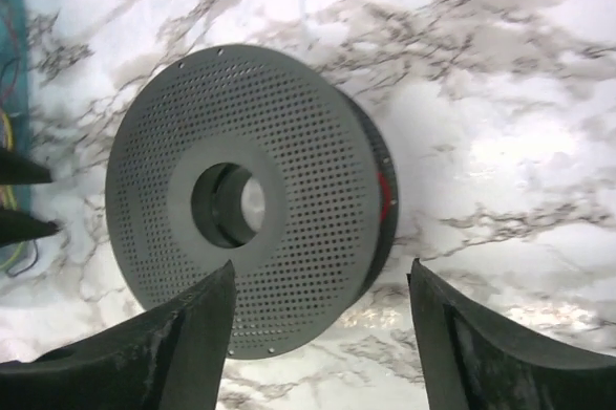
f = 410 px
- Forward gap along the gripper's axis between gripper tips and the teal basket at (7, 258)?
- around 16.0 cm
- how far is the teal basket at (7, 258) off the gripper centerline, left or right?
- 33.0 cm left
